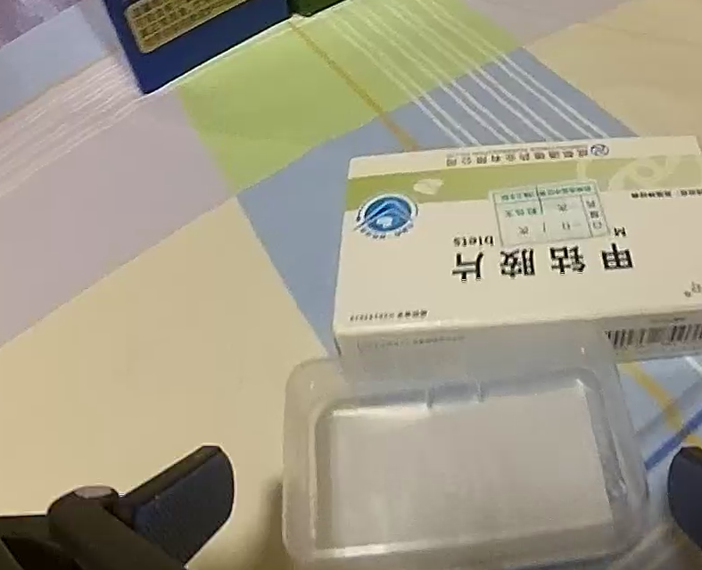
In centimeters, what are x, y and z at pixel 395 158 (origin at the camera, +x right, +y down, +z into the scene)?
(1.4, -4.2, 21.7)

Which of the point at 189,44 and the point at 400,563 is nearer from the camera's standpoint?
the point at 400,563

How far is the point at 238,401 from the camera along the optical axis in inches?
8.03

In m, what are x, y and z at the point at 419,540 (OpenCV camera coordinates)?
(0.017, 0.067, 0.166)

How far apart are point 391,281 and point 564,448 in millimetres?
67

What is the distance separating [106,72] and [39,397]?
0.204 meters

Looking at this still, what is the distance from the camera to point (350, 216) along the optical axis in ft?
0.674

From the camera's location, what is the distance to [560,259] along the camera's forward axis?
18.0 centimetres

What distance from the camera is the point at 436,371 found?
0.188m

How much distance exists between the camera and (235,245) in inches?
9.60

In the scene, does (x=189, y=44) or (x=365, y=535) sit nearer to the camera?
(x=365, y=535)

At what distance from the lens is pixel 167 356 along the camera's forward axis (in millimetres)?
220

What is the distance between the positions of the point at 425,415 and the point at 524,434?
0.095 feet

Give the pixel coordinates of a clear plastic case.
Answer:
[459,462]

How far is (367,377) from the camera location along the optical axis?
0.195 m

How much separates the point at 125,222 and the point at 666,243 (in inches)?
8.09

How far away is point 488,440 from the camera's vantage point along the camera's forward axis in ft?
0.589

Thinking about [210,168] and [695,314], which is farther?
[210,168]
